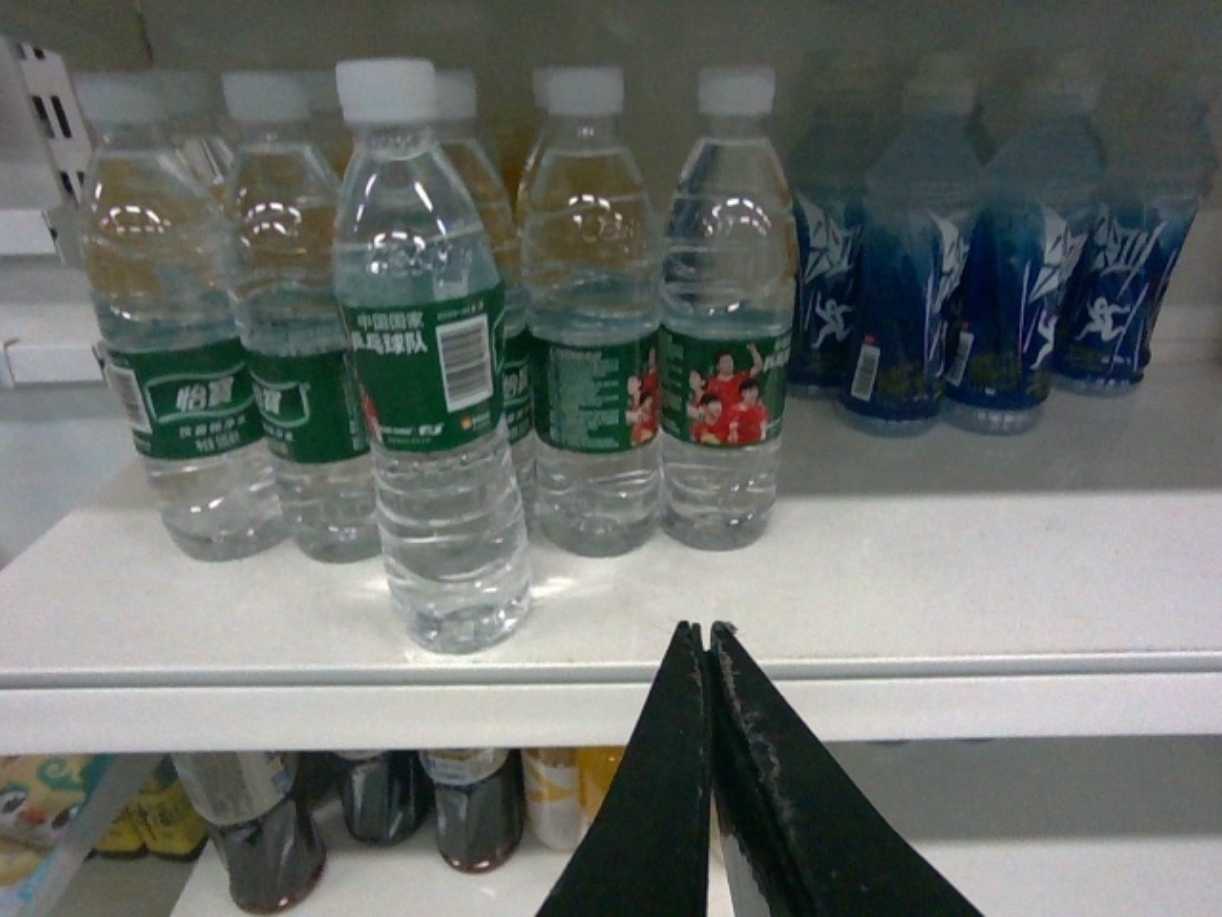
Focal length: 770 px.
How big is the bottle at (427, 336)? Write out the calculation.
Real size ≈ 22.6 cm
Edge pixels: (378, 60), (482, 647)
Size in pixels = √((482 - 378)² + (647 - 60)²) = 596 px
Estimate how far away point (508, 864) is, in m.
0.552
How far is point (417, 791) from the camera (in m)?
0.559
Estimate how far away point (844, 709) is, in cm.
33.0
